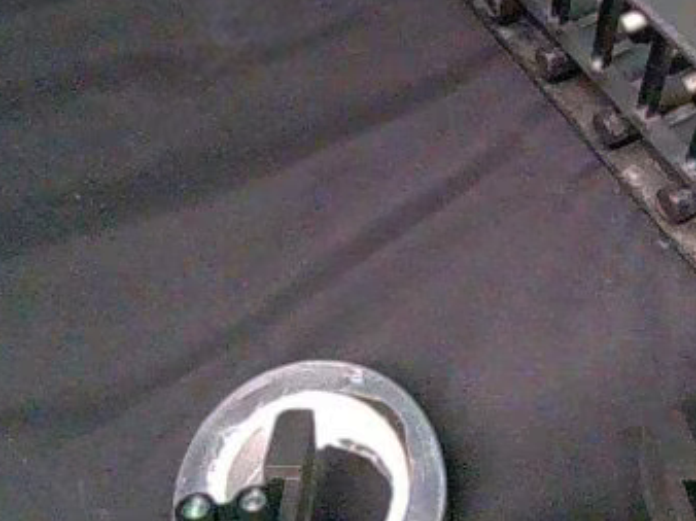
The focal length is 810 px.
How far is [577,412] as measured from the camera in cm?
20.7

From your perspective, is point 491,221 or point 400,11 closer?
point 491,221

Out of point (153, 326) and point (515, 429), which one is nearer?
point (515, 429)

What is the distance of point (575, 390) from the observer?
8.27 inches

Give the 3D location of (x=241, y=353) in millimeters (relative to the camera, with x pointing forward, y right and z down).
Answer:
(231, -28, 25)

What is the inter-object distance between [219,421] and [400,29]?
156 mm

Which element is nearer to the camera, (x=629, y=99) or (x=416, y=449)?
(x=416, y=449)

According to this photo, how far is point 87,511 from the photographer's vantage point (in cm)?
21.5

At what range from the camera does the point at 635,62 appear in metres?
0.24

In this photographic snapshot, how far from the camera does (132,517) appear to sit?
0.697 ft

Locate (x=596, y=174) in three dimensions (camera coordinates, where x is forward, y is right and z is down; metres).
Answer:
(0.243, 0.077, -0.027)

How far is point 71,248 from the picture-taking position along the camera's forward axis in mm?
257

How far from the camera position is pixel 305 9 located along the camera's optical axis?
0.978 ft

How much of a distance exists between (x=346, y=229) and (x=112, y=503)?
9.5 cm

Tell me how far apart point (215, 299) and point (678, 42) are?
14.6 cm

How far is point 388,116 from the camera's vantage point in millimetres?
266

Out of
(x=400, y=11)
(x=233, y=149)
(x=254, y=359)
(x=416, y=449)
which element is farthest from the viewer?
(x=400, y=11)

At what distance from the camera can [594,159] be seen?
0.807 feet

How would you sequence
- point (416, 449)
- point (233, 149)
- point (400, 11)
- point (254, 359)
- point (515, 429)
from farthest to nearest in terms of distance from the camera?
point (400, 11), point (233, 149), point (254, 359), point (515, 429), point (416, 449)

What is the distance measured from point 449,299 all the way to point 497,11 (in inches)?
4.28

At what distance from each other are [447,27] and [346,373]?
143mm

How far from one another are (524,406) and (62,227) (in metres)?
0.15

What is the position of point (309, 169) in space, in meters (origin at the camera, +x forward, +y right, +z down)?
(0.260, -0.012, -0.029)
